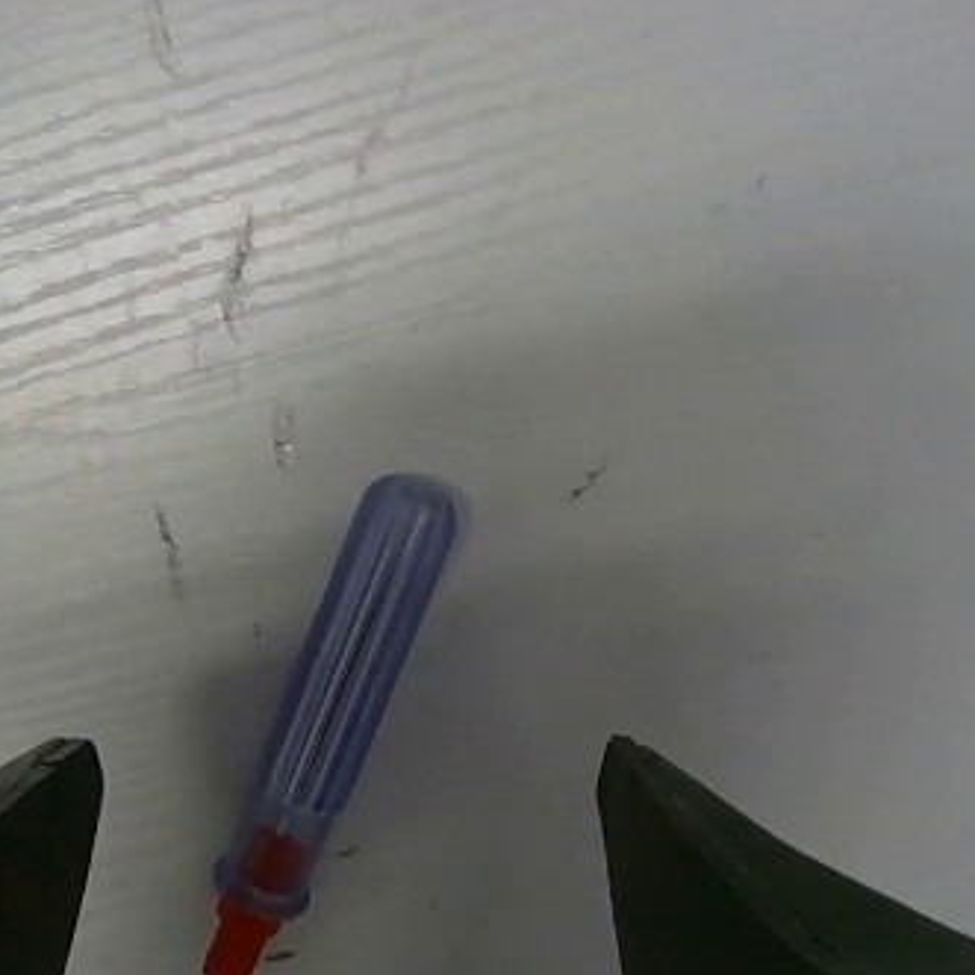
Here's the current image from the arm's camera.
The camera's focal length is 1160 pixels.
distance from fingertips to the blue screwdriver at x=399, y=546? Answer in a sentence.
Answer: The blue screwdriver lies roughly 37 millimeters from the fingertips.
